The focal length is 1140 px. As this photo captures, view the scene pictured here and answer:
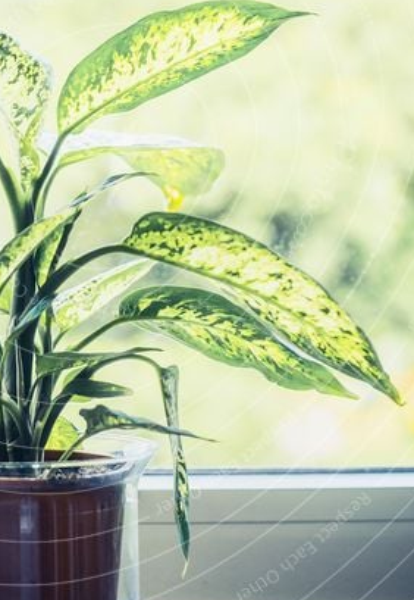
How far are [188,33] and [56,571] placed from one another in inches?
11.9

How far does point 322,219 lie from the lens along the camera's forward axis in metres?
0.87

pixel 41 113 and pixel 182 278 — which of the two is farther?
pixel 182 278

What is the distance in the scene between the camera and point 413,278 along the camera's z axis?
0.88 metres

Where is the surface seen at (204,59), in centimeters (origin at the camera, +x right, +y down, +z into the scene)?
(0, -13, 63)

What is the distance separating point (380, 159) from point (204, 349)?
28 cm

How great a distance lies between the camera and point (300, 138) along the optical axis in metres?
0.86

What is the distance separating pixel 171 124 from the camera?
0.86 metres

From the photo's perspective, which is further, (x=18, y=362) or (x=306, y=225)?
(x=306, y=225)

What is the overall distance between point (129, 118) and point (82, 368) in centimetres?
24

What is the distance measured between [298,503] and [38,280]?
28 centimetres

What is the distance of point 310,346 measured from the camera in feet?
1.96

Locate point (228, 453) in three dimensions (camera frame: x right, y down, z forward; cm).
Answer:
(2, 11, 88)

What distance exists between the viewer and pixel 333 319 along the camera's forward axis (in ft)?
1.96

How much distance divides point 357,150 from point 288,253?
93 millimetres

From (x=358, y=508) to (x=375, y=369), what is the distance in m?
0.26

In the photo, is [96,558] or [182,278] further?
[182,278]

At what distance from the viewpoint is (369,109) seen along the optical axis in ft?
2.83

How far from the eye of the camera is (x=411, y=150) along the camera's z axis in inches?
34.2

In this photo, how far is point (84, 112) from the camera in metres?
0.64

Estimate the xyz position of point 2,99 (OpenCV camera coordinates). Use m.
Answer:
(-0.12, -0.12, 0.65)
